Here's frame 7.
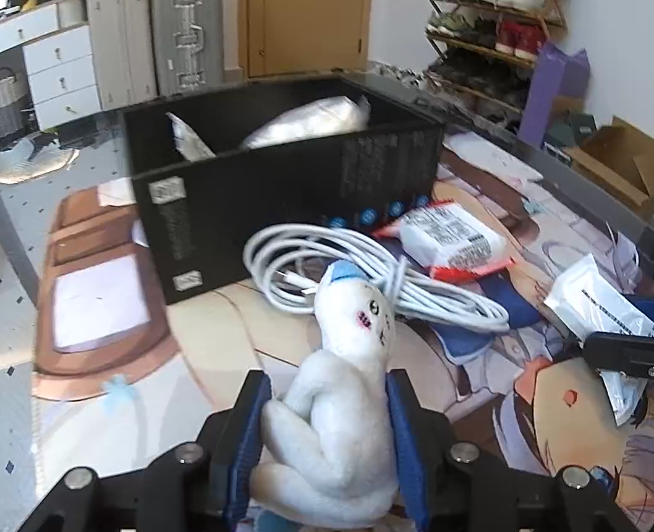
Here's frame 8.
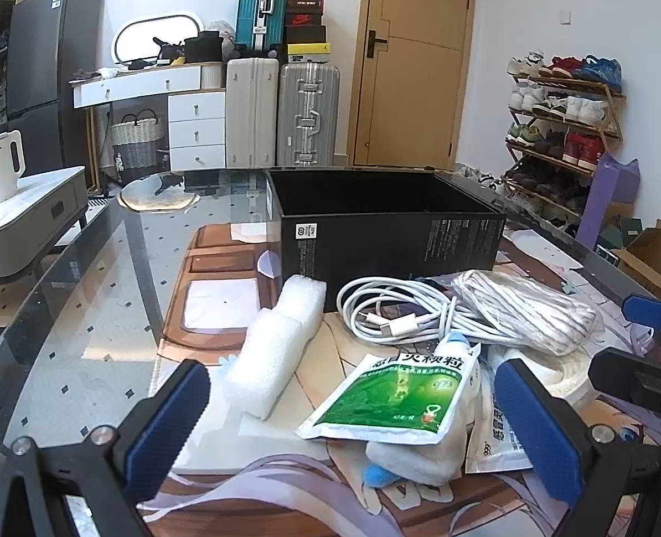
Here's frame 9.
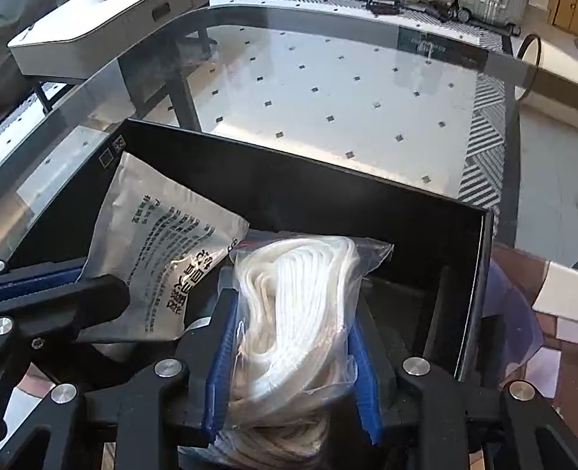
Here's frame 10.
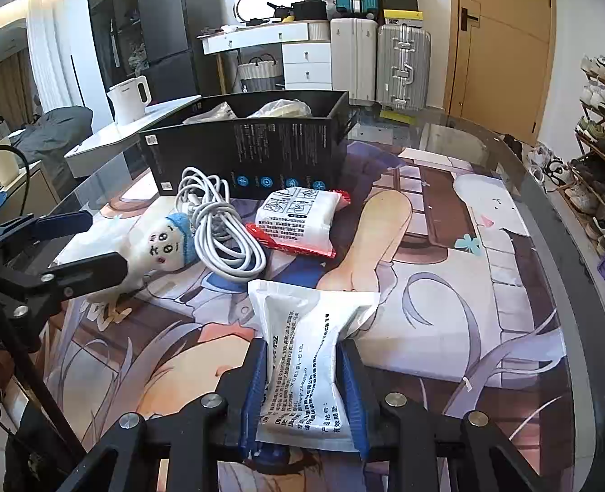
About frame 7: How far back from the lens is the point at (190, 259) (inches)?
6.9 inches
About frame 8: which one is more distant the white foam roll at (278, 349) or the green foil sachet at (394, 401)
the white foam roll
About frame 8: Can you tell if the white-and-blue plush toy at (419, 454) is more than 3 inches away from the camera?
yep
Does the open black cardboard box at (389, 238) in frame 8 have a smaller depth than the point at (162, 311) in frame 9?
nope
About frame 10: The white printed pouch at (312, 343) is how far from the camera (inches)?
4.5 inches
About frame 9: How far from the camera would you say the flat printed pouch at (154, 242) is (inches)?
5.7 inches
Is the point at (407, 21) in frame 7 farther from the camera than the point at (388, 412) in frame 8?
yep
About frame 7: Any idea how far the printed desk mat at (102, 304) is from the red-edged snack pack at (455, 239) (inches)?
7.8 inches
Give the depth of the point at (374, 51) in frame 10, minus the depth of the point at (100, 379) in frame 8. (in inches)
50.7 inches
